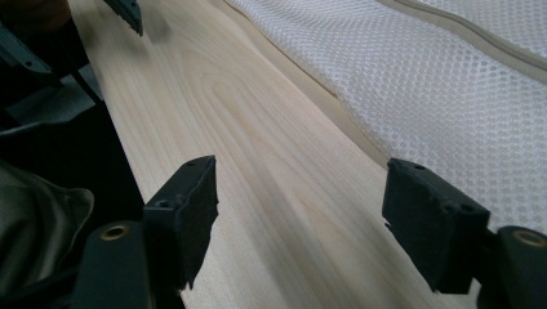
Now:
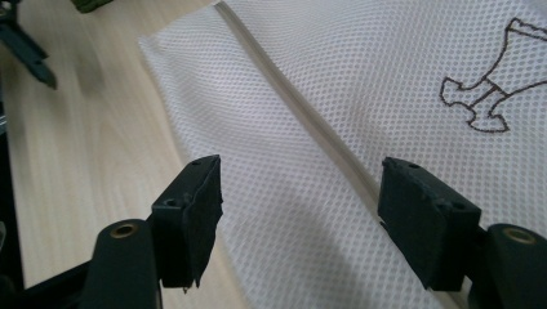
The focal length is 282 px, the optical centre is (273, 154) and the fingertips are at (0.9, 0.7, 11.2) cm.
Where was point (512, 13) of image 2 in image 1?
out of view
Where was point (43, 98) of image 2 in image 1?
[122, 45]
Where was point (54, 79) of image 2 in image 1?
[141, 25]
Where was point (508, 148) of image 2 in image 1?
out of view
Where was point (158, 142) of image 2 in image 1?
[242, 52]
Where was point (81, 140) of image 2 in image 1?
[166, 66]
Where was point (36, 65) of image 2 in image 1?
[131, 6]
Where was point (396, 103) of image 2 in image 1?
out of view
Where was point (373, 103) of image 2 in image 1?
out of view
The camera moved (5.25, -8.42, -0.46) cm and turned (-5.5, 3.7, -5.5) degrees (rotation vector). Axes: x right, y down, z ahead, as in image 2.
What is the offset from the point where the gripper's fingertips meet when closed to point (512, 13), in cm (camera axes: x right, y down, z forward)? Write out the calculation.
Match in image 1: out of view, so can't triangulate
Estimated depth ≈ 18.5 cm
Right of the camera ≈ 15.9 cm
Down from the camera ≈ -9.4 cm
Offset = (right, down, depth) - fingertips = (15.9, -9.4, 18.5) - (0.9, 0.7, 11.2) = (15.0, -10.1, 7.3) cm
Would closing now pinch that exact spot? no
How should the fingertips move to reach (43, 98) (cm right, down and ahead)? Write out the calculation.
Match in image 1: (122, 45)
Lens distortion: small
Without the rotation = (122, 45) rotated by (5.5, -3.7, 5.5) degrees = (103, -9)
Parallax in y = -9 - 98 = -107 px
Pixels from centre = -9 - 154 = -163 px
Depth = (focal length * move down - pixels from centre * move ahead) / parallax = (282 * (-8.42) - (-163) * (-0.46)) / (-107) = (-2374.44 - 74.98) / (-107) = -2449.42 / (-107) = 22.9 cm
Right of the camera ≈ -18.9 cm
Down from the camera ≈ -4.6 cm
Offset = (right, down, depth) - fingertips = (-18.9, -4.6, 22.9) - (0.9, 0.7, 11.2) = (-19.8, -5.3, 11.7) cm
Would closing now pinch that exact spot? no
